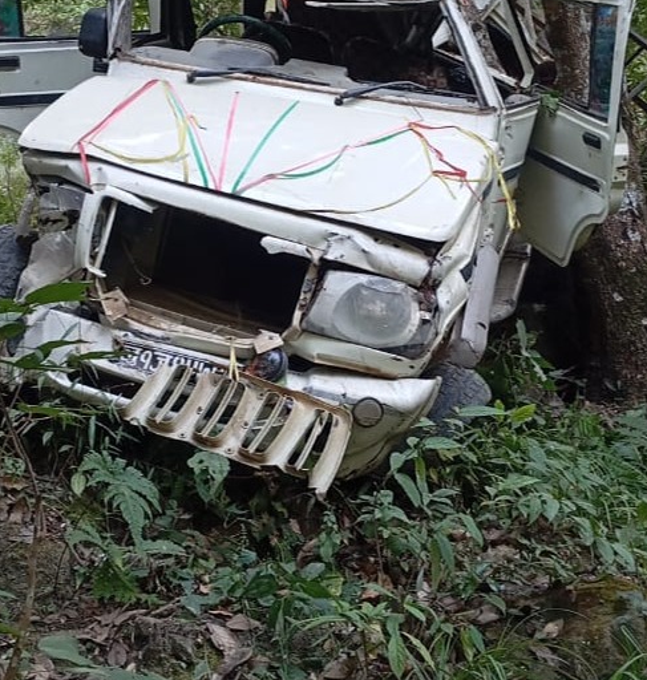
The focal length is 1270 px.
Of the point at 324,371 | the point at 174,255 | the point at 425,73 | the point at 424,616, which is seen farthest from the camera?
the point at 425,73

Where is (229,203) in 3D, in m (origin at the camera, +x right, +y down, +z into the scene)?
(-0.31, -0.44, 4.21)

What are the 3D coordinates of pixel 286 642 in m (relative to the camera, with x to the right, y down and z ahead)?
(-0.10, 0.81, 3.36)

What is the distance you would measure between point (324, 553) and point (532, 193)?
2.80 metres

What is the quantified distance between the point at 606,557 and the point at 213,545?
1188mm

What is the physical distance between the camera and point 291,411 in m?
3.88

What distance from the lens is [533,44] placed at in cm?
619

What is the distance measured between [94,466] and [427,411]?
1.14 metres

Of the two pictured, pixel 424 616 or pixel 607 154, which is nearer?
pixel 424 616

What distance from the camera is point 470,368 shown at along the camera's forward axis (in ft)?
16.2

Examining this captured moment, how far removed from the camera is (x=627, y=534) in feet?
13.2

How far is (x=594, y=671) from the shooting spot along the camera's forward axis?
3310 mm

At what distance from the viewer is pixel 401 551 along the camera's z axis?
382 centimetres

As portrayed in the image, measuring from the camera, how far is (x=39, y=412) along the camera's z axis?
2775mm

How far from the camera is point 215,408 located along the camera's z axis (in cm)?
390

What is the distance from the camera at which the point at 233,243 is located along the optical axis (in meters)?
4.92

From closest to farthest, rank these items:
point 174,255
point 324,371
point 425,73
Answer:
point 324,371 < point 174,255 < point 425,73

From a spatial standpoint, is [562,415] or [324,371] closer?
[324,371]

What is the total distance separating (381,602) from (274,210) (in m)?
1.36

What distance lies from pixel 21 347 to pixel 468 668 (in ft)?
5.86

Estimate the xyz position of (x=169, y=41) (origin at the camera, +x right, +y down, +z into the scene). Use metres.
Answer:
(-0.72, -1.39, 6.08)

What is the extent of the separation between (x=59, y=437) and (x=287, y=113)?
1566 millimetres

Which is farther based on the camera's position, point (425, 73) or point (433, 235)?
point (425, 73)
